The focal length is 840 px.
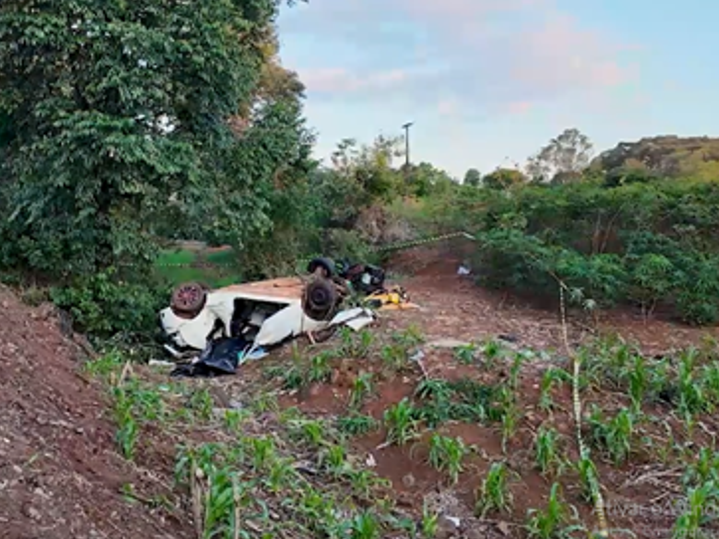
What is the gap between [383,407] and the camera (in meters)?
8.98

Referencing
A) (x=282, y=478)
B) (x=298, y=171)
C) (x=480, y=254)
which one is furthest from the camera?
(x=298, y=171)

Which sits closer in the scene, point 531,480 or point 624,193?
point 531,480

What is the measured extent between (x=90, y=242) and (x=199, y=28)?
3856 mm

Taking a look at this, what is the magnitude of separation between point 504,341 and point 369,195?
8878 millimetres

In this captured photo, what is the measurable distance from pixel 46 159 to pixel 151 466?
322 inches

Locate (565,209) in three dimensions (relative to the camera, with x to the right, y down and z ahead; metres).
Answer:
(3.29, -0.99, 13.96)

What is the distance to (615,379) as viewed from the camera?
9.19 metres

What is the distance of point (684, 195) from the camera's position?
12879 mm

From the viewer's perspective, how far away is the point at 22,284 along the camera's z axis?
1361 cm

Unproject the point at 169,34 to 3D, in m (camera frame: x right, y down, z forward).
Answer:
(-2.96, -3.65, 12.62)

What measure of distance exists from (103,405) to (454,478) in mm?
3126

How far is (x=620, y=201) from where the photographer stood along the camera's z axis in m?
13.2

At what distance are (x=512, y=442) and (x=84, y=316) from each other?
787 centimetres

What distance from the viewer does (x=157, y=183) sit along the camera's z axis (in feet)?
42.6

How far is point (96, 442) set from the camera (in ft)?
19.3

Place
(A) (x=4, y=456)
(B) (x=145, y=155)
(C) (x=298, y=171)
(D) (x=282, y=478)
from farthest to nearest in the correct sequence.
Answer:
(C) (x=298, y=171) → (B) (x=145, y=155) → (D) (x=282, y=478) → (A) (x=4, y=456)

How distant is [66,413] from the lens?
641 cm

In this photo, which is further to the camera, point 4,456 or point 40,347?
point 40,347

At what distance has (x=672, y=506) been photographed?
7165 mm

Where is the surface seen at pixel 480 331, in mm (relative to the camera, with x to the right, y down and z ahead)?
(1573, 816, 11416)

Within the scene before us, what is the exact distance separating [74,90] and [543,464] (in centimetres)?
903
